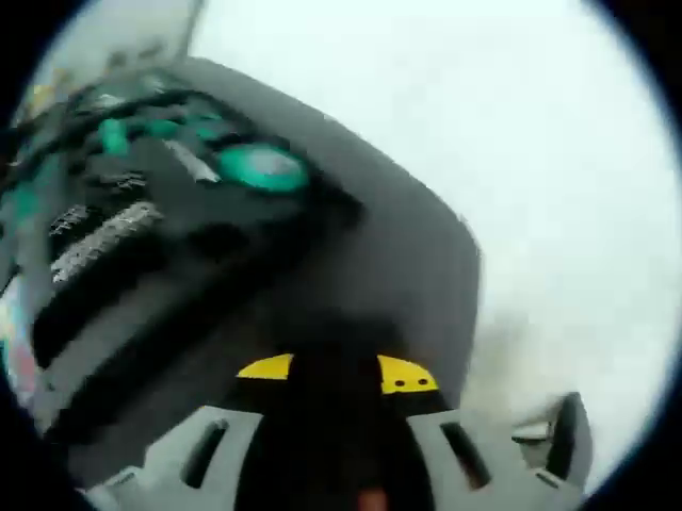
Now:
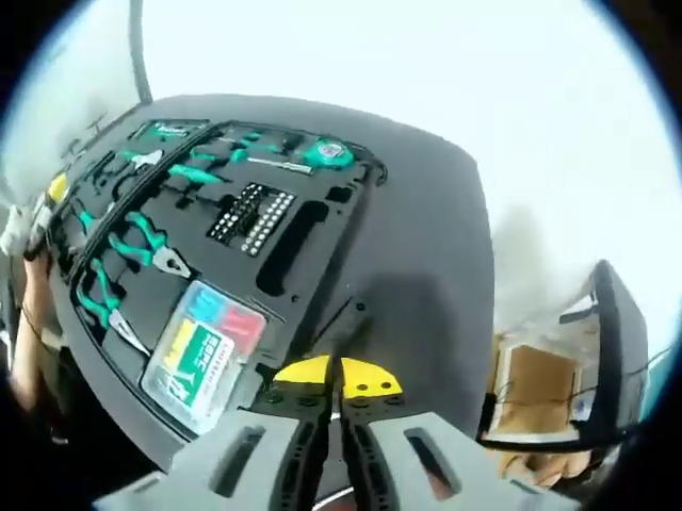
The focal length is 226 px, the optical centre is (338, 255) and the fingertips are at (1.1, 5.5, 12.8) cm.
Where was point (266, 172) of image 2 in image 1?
[161, 163]
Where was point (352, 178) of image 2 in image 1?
[262, 218]
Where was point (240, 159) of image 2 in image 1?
[161, 134]
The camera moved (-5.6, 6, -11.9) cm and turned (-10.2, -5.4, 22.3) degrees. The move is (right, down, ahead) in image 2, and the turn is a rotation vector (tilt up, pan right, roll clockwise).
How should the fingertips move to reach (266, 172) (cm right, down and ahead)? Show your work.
Same point in image 1: (161, 163)
Lens distortion: too large to triangulate
Depth ≈ 24.3 cm
Right of the camera ≈ -8.4 cm
Down from the camera ≈ -9.6 cm
Offset = (right, down, depth) − fingertips = (-8.4, -9.6, 24.3) − (1.1, 5.5, 12.8) = (-9.5, -15.1, 11.5) cm
Is that point where the fingertips would close? no
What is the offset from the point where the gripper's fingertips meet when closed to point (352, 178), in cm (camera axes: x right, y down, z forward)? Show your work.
Same point in image 1: (262, 218)
Lens distortion: small
Without the rotation = (262, 218) rotated by (10.2, 5.4, -22.3) degrees = (266, 206)
Disparity in x = 266 − 352 = -86 px
Pixels from centre = 266 − 338 = -72 px
Depth = (focal length × move right − pixels from centre × move ahead) ÷ disparity = (226 × (-5.6) − (-72) × (-11.9)) ÷ (-86) = (-1265.6 − 856.8) ÷ (-86) = -2122.4 ÷ (-86) = 24.7 cm
Right of the camera ≈ 1.6 cm
Down from the camera ≈ -8.8 cm
Offset = (right, down, depth) − fingertips = (1.6, -8.8, 24.7) − (1.1, 5.5, 12.8) = (0.5, -14.3, 11.9) cm
Is that point where the fingertips would close? no
